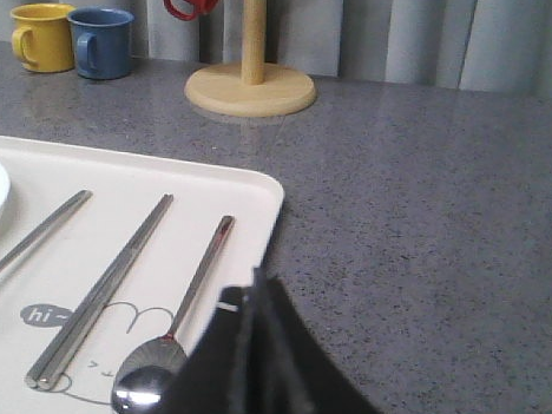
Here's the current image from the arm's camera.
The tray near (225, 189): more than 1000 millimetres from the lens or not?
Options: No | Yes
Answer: No
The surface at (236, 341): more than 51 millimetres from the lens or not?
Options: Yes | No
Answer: Yes
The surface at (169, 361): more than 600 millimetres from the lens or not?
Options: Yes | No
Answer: No
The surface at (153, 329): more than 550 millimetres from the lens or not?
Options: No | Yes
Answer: No
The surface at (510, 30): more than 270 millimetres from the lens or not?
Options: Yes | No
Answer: Yes
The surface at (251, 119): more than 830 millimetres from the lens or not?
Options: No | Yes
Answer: No
